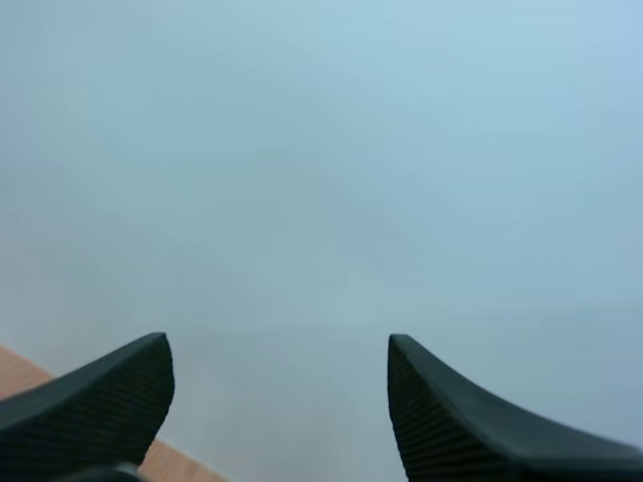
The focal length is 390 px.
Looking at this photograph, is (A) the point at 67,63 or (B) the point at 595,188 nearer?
(B) the point at 595,188

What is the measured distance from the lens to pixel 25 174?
391mm

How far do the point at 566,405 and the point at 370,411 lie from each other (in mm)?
166

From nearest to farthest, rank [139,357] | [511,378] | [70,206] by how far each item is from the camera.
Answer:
[139,357] → [511,378] → [70,206]

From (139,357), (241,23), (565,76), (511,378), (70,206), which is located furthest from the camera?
(70,206)

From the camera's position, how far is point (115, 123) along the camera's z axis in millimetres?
324

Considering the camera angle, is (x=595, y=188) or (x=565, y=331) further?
(x=565, y=331)

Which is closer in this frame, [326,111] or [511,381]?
[326,111]

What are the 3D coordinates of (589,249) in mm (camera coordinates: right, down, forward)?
(169, 3, 246)

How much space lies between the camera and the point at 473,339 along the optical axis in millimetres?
301

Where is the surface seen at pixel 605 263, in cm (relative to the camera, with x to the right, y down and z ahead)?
(18.0, 1.2, 24.7)

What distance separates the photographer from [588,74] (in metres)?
0.208

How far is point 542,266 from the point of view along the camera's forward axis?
0.854ft

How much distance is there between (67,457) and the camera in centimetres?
7.2

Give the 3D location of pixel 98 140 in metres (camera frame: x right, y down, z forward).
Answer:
(-0.197, -0.092, 0.338)

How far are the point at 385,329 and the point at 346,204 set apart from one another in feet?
0.370

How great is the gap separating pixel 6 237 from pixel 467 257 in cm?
50.5

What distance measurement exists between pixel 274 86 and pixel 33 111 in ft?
0.795

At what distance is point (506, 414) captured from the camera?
67 mm

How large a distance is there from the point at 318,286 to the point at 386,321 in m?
0.063

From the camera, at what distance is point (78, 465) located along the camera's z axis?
7.5 cm

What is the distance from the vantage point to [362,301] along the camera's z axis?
0.320 metres

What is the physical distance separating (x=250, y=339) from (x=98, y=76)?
0.264 metres
